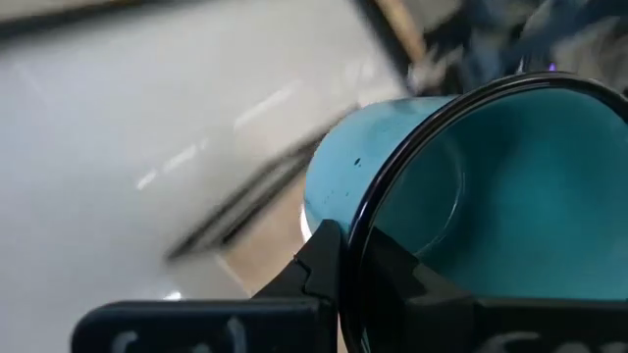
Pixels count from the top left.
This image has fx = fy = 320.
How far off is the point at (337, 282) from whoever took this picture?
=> That's 0.067 m.
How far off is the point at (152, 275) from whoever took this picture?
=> That's 0.351 m.
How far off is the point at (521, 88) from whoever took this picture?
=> That's 0.088 m.
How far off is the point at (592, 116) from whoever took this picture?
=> That's 0.108 m.
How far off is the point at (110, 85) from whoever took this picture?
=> That's 0.380 m.
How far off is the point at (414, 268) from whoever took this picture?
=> That's 0.072 m.
